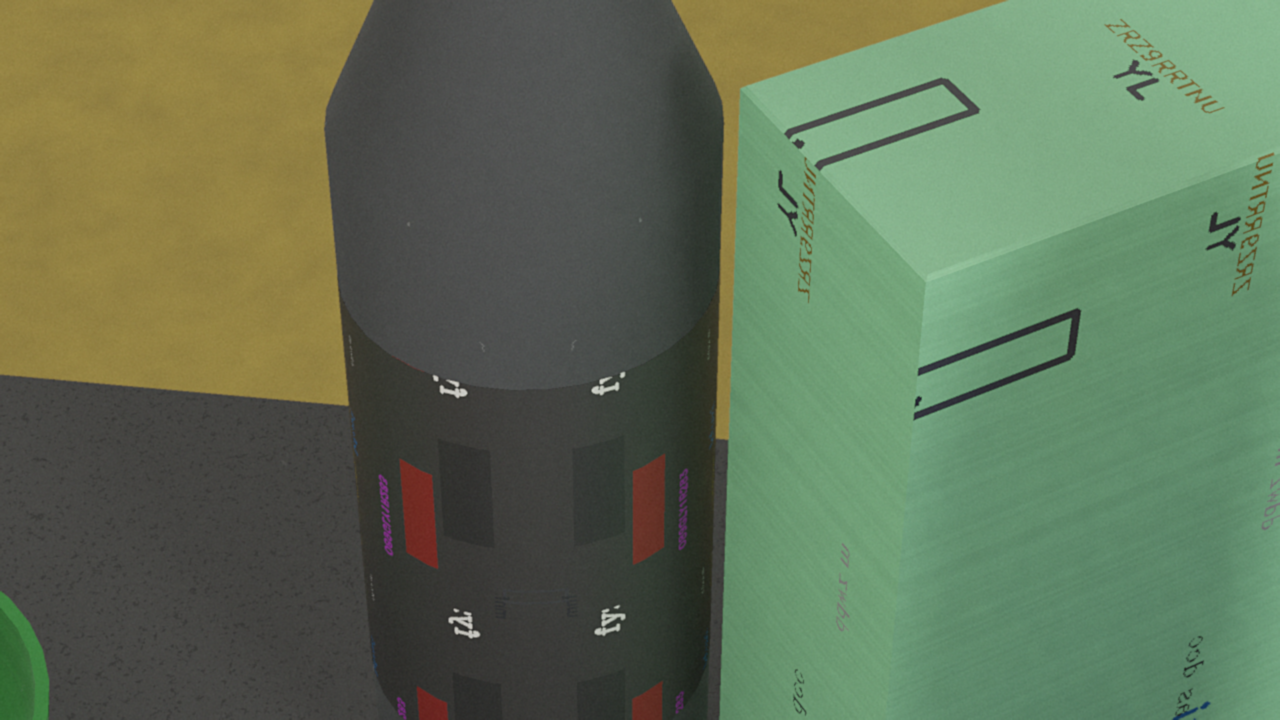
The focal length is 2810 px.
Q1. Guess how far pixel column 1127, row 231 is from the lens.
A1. 472 millimeters

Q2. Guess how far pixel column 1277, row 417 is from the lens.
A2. 529 millimeters

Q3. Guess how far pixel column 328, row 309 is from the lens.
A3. 2183 millimeters

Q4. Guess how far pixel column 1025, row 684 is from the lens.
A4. 542 millimeters

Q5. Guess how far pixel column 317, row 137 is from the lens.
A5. 2347 millimeters

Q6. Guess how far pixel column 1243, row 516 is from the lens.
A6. 544 millimeters

